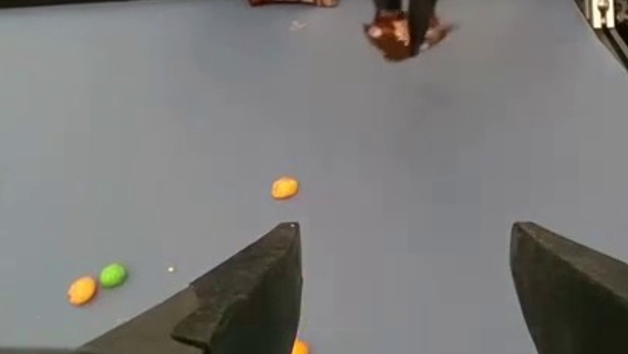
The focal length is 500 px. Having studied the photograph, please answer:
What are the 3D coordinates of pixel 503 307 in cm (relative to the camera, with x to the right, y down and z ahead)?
(10.3, 7.1, 26.2)

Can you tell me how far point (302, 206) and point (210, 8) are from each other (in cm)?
29.5

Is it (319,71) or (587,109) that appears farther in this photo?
(319,71)

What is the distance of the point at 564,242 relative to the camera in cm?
8.8

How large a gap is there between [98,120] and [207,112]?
9.0 cm

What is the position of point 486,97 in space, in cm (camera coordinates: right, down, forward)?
(13.6, -6.3, 38.0)

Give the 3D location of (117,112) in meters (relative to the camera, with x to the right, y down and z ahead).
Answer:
(-0.160, -0.053, 0.423)

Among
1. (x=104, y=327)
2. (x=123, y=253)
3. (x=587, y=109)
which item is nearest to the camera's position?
(x=104, y=327)

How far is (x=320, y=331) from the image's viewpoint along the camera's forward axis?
268mm

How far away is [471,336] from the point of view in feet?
0.832

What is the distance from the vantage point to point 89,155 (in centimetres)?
39.1

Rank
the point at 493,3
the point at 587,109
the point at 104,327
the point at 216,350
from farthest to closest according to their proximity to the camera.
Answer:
the point at 493,3
the point at 587,109
the point at 104,327
the point at 216,350

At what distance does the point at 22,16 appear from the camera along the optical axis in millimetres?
561

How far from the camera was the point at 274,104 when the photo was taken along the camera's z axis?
40.4cm

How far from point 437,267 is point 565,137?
0.478ft

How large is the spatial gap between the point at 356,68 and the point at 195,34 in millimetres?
172

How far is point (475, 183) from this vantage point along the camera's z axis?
0.323 meters

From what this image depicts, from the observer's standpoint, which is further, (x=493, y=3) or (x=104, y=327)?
(x=493, y=3)

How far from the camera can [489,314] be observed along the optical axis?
0.260 m

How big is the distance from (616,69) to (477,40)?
119 millimetres

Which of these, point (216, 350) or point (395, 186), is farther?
point (395, 186)

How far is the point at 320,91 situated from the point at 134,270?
197 mm

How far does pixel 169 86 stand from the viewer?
440 mm
